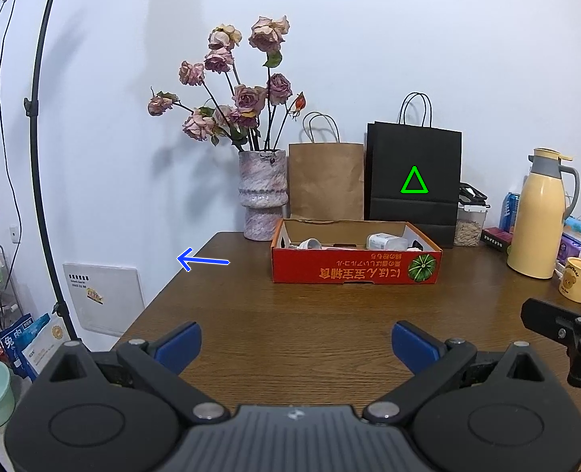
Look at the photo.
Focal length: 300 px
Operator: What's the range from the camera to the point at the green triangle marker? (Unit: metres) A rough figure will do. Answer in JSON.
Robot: {"answer_m": 0.72}
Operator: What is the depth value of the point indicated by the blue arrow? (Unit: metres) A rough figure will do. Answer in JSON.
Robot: {"answer_m": 0.97}
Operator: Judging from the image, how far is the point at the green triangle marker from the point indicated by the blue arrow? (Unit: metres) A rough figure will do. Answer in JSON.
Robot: {"answer_m": 0.77}
